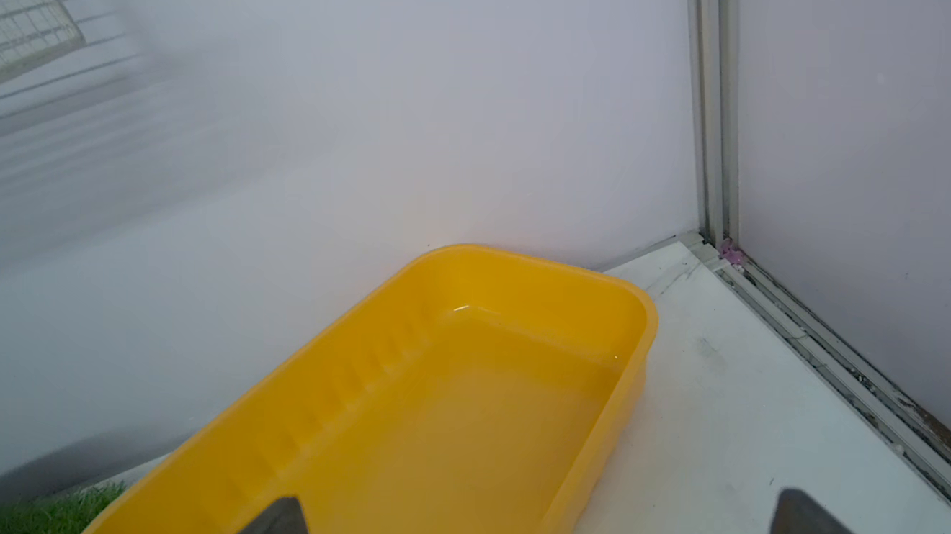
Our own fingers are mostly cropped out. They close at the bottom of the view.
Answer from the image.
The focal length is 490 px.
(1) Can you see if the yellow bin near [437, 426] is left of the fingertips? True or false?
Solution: true
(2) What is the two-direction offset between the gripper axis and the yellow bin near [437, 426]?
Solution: left by 8.1 centimetres; down by 21.5 centimetres
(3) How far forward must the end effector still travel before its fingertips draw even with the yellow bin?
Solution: 23.2 centimetres
